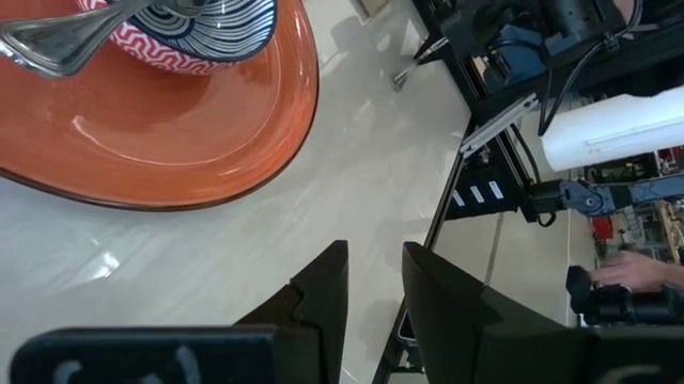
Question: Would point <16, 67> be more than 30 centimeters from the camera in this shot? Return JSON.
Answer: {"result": false}

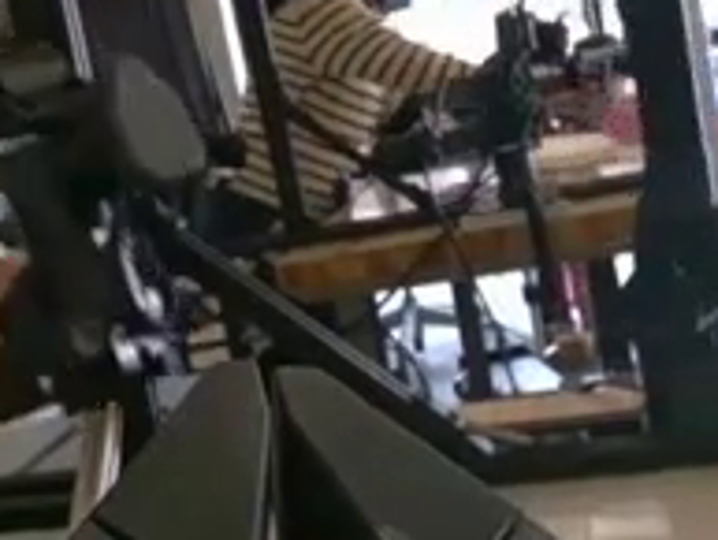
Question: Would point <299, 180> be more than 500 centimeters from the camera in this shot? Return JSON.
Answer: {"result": false}

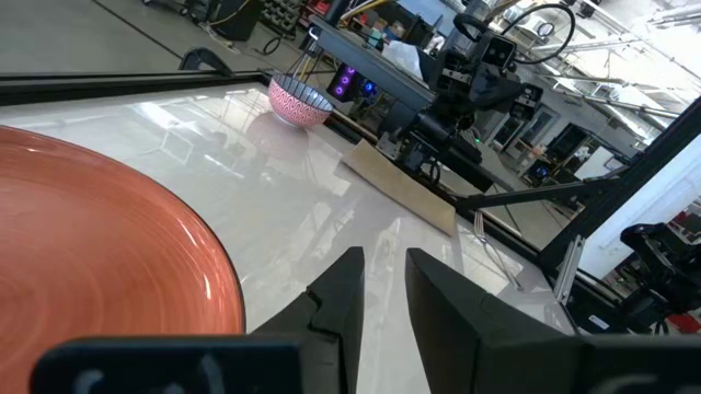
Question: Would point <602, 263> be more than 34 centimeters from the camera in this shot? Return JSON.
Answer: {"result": true}

